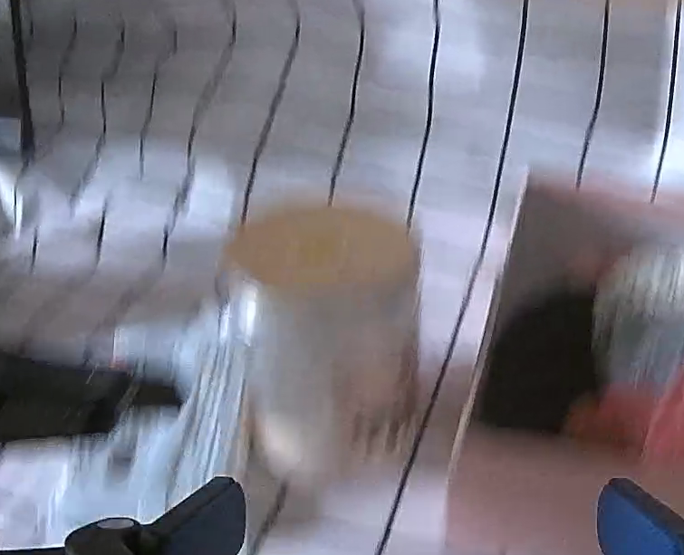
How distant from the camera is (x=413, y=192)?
397 mm

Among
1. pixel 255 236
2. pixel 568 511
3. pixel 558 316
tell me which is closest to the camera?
pixel 568 511

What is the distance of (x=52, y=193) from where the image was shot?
1.470ft

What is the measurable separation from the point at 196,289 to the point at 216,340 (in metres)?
0.069

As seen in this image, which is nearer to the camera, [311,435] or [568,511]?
[568,511]

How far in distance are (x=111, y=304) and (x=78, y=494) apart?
15.2cm

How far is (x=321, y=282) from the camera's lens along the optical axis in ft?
0.734

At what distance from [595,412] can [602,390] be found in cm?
1.1

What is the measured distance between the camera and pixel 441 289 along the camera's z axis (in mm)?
385

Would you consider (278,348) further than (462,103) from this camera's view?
No

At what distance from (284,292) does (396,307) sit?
1.54 inches

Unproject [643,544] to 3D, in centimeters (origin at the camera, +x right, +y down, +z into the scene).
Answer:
(5.0, 4.5, 9.8)

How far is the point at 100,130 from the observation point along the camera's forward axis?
45.6 cm

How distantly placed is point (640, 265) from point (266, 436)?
0.179m

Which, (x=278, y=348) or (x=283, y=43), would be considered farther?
(x=283, y=43)

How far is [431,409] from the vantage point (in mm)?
311

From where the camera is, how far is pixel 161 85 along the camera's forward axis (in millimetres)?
431

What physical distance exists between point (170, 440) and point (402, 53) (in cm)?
24.3

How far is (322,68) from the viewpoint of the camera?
0.405m

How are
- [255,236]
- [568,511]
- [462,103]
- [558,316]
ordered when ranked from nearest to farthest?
[568,511]
[255,236]
[558,316]
[462,103]

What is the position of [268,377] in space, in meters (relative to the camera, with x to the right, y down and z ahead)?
(-0.027, 0.036, 0.242)

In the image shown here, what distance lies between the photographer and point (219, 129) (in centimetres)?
40.6

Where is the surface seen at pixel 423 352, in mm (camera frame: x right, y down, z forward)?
(42, 39, 343)
